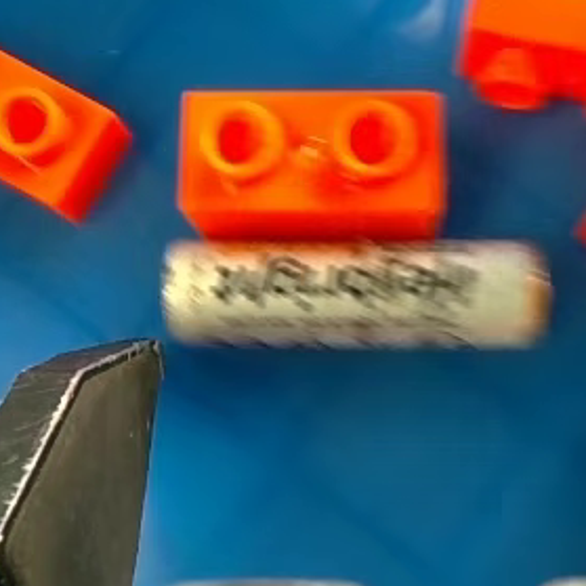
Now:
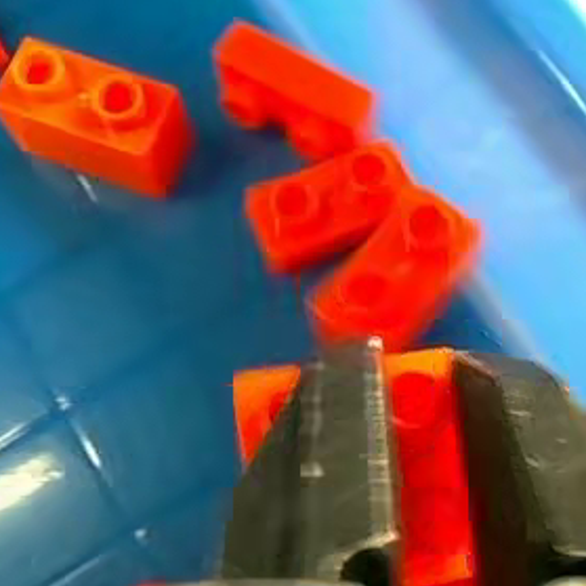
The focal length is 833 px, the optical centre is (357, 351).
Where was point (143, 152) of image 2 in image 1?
[435, 207]
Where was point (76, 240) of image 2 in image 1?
[352, 354]
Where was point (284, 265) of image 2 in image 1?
out of view
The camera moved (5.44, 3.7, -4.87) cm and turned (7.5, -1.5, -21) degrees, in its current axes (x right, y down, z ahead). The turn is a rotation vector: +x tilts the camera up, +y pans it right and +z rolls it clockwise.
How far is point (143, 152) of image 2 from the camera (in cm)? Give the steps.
Match in image 1: (435, 207)
Lens distortion: small
With the camera's turn undone = (435, 207) rotated by (-7.5, 1.5, 21) degrees = (482, 356)
Disparity in x = 482 - 143 = 339 px
Pixels from centre = 482 - 357 = 125 px
Depth = (focal length * move right - pixels from centre * move ahead) / disparity = (833 * 5.44 - 125 * (-4.87)) / 339 = (4531.52 - (-608.75)) / 339 = 5140.27 / 339 = 15.2 cm
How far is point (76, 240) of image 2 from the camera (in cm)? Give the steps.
Match in image 1: (352, 354)
Lens distortion: small
With the camera's turn undone = (352, 354) rotated by (-7.5, 1.5, 21) degrees = (353, 463)
Disparity in x = 353 - 76 = 277 px
Pixels from centre = 353 - 357 = -4 px
Depth = (focal length * move right - pixels from centre * move ahead) / disparity = (833 * 5.44 - (-4) * (-4.87)) / 277 = (4531.52 - 19.48) / 277 = 4512.04 / 277 = 16.3 cm
